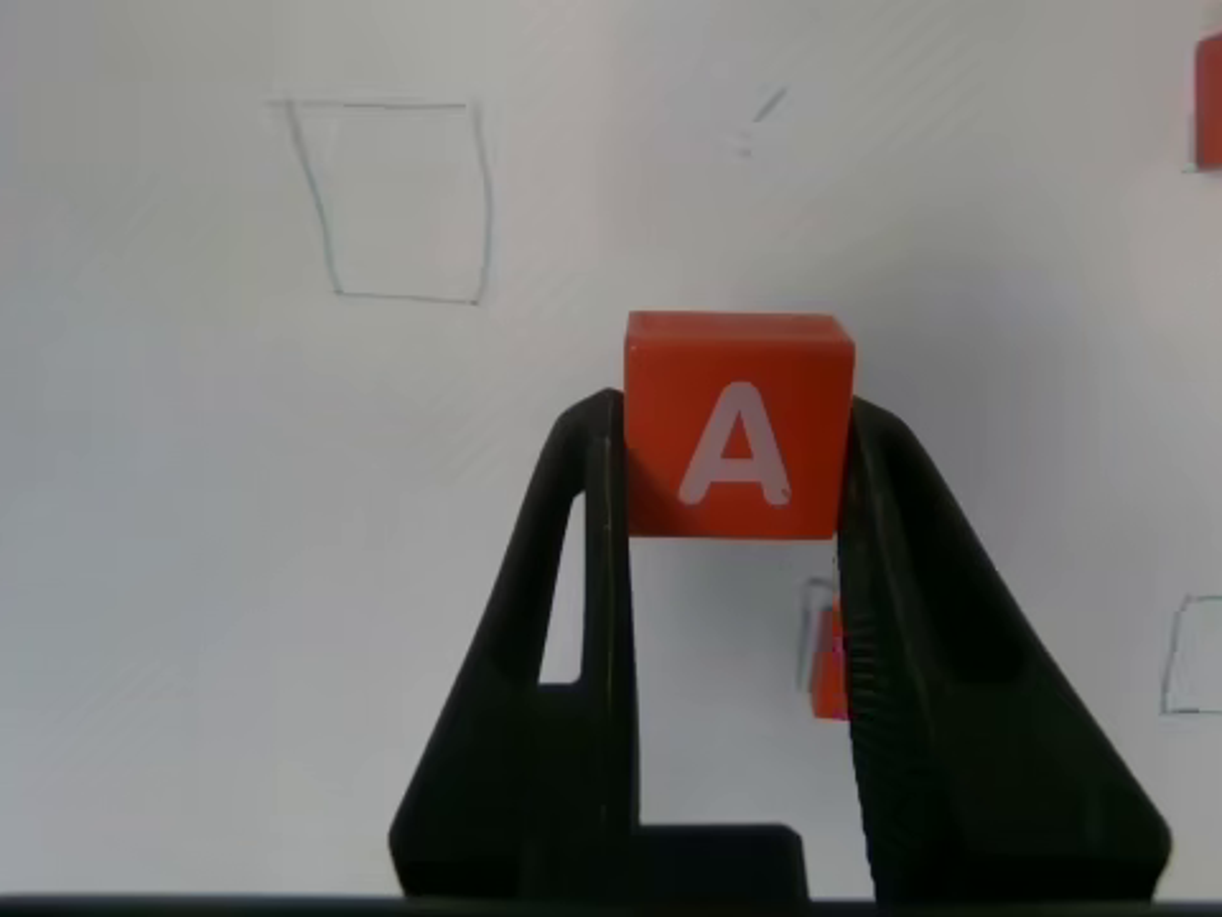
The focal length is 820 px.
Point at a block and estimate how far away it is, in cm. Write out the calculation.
Position in the image: (734, 378)
Edge pixels: (624, 423), (845, 427)
Size in pixels = √((845 - 624)² + (427 - 423)²) = 221 px
Physical size ≈ 2.9 cm
Depth = focal length · physical size / size in pixels = 820 · 2.9 / 221 = 10.8 cm
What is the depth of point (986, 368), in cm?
22.0
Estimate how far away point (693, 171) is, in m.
0.209
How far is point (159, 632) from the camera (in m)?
0.255
